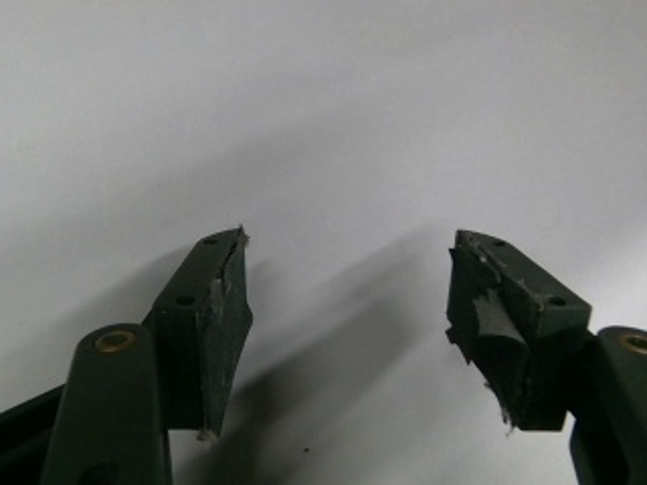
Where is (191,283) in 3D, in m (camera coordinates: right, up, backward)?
(-0.023, -0.007, -0.074)

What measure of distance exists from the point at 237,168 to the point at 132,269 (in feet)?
0.13

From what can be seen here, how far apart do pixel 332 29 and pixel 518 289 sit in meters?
0.12

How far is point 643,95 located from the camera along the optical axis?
17.7 centimetres

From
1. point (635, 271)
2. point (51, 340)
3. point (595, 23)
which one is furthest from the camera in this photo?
point (595, 23)

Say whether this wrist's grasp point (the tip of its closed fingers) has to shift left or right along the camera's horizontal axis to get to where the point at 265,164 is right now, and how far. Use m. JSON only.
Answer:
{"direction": "left", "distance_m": 0.024}

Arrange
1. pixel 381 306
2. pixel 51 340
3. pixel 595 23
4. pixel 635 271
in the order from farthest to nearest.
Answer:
pixel 595 23, pixel 635 271, pixel 381 306, pixel 51 340

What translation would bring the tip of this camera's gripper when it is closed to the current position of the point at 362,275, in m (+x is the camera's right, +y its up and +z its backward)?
(0.004, -0.002, -0.010)

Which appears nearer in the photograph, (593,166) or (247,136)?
(247,136)

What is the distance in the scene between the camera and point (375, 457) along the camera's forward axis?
0.356 ft

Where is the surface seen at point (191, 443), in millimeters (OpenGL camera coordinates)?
(-31, -46, -100)

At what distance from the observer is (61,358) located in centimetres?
10.0

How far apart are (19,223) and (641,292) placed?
0.606 feet

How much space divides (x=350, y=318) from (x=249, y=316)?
1.07 inches

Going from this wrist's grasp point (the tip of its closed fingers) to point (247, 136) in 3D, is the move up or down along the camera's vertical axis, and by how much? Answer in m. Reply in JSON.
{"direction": "up", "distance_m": 0.039}

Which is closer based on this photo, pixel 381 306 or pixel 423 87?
pixel 381 306

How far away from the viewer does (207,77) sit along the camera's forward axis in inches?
5.25

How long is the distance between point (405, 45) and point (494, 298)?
109 mm

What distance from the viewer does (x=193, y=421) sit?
0.234 feet

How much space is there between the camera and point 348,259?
0.12 meters

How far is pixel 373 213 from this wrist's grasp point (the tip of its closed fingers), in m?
0.03

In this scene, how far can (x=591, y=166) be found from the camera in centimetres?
15.8

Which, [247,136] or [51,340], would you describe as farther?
[247,136]

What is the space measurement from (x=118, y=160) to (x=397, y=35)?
0.10 meters

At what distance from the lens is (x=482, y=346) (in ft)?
0.27

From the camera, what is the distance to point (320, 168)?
0.433 feet

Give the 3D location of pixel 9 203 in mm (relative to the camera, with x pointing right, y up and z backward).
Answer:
(-79, 10, -108)
